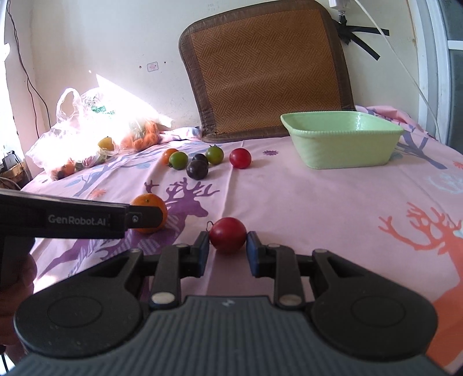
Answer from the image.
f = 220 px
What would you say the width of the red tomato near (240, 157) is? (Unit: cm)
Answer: Around 3.1 cm
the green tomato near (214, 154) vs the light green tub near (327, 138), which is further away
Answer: The green tomato
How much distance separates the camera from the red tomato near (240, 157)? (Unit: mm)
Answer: Around 295 mm
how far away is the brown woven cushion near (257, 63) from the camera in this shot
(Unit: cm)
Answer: Around 44.8 cm
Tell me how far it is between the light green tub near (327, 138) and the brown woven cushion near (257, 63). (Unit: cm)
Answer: Around 32.3 cm
